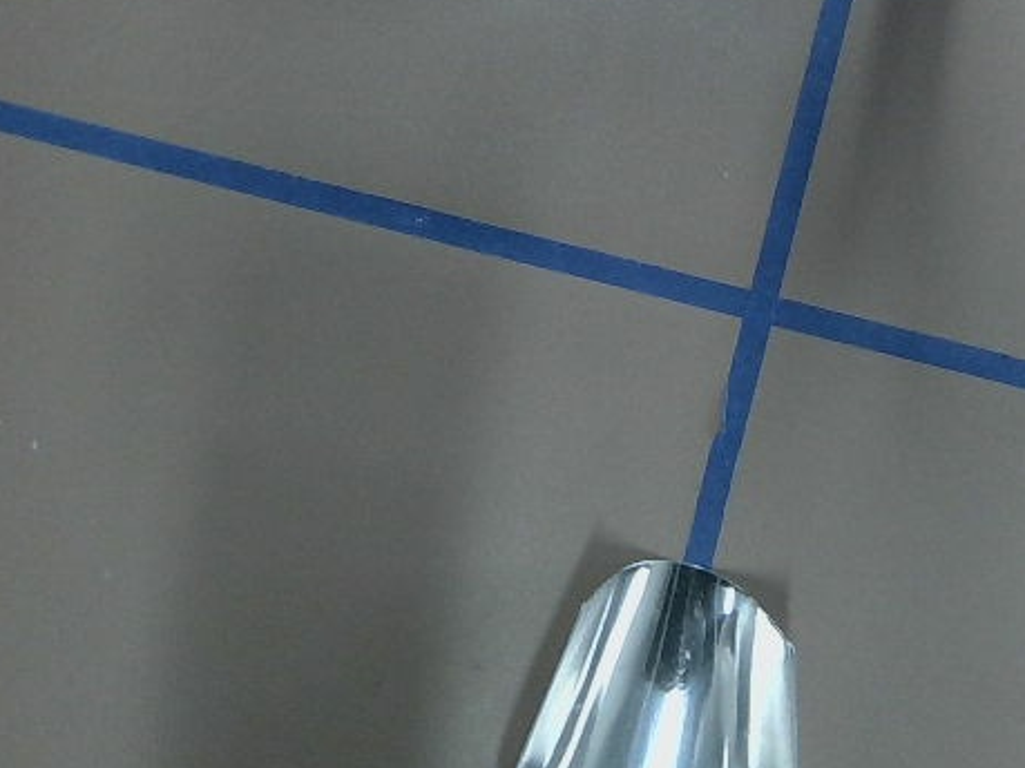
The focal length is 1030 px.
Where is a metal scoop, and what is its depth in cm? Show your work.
Pixel: (664, 724)
Opposite edges: (548, 692), (793, 692)
Apparent size = 793 − 548 = 245 px
Physical size ≈ 7.9 cm
Depth = focal length × physical size ÷ apparent size = 1030 × 7.9 ÷ 245 = 33.2 cm
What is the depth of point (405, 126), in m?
0.34
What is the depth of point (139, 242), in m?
0.34
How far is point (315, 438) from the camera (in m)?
0.34
